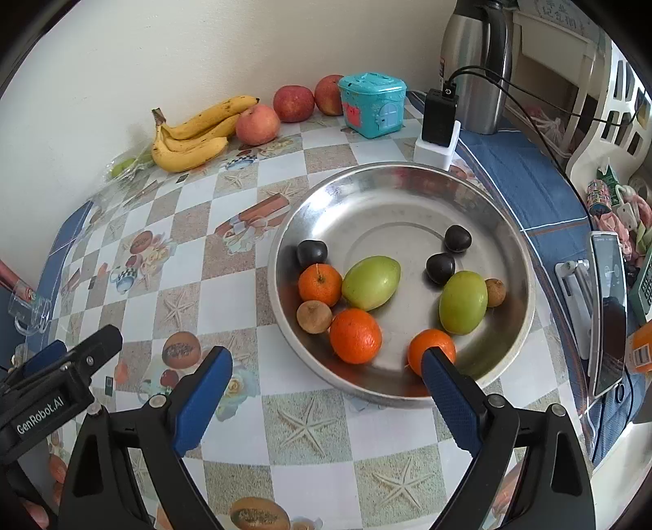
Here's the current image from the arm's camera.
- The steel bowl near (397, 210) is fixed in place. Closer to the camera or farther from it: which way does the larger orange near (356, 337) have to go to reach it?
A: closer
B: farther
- B
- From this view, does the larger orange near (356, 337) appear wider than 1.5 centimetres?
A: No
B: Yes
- B
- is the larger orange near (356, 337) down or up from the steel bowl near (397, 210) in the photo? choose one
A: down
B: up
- A
